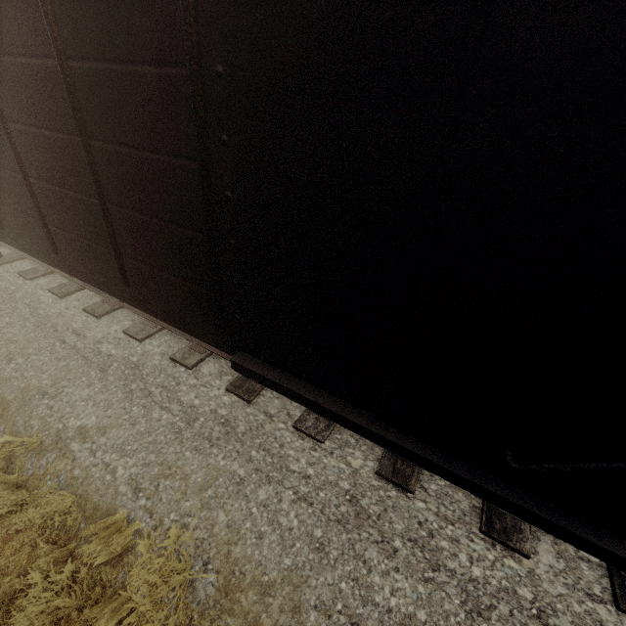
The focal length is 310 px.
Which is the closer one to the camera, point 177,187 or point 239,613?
point 177,187

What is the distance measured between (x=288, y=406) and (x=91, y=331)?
337 cm

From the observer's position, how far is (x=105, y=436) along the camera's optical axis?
141 inches

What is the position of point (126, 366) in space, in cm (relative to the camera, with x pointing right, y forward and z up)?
(-260, 438, -75)

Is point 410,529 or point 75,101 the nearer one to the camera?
point 75,101

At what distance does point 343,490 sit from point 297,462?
1.82 feet

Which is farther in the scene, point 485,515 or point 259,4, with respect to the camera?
point 485,515

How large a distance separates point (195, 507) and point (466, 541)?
256 centimetres

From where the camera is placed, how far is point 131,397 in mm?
4047

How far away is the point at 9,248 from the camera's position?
263 inches

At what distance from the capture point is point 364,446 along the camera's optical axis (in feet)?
11.7

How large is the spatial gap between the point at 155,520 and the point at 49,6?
4.14 meters

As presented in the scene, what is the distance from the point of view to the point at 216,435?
366 centimetres

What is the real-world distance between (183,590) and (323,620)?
1.19m

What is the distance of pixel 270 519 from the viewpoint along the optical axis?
3006 millimetres

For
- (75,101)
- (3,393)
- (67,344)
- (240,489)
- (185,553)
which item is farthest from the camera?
(67,344)

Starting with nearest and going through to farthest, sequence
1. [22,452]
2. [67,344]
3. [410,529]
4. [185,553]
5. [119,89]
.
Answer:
[119,89] < [185,553] < [410,529] < [22,452] < [67,344]

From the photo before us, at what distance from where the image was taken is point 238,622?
2479mm

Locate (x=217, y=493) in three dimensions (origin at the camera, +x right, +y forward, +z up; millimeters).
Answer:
(-965, 3166, -1825)

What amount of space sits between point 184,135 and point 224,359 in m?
3.12

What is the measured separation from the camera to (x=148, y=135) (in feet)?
7.31

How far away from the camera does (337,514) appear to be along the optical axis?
306cm

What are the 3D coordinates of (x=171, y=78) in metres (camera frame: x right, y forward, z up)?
(-0.87, 1.92, 1.44)
